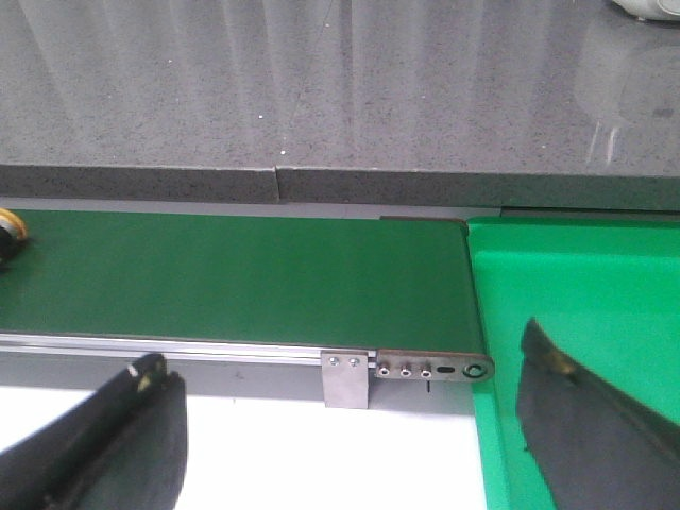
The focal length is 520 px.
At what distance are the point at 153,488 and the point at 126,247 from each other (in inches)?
15.22

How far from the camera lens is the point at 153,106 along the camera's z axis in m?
0.62

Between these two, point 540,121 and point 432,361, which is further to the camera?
point 540,121

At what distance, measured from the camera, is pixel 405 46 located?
75.4 cm

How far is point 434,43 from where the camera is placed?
2.491ft

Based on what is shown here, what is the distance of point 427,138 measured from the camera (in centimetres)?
54.1

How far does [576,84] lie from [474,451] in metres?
0.47

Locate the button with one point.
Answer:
[10, 236]

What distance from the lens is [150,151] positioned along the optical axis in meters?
0.53

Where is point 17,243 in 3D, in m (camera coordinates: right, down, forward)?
(-0.278, 0.001, 0.460)

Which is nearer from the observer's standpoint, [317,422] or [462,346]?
[462,346]

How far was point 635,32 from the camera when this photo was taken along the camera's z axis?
771mm

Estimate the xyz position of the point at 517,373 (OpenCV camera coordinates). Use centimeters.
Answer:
(14.8, 10.7, 42.9)

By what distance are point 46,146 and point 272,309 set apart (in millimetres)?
331

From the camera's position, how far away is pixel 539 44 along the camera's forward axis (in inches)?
29.34

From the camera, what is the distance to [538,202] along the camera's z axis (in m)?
0.50

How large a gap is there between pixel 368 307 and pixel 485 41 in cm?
53.1

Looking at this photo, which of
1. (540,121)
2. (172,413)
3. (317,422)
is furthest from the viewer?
(540,121)

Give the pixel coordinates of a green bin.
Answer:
(579, 309)
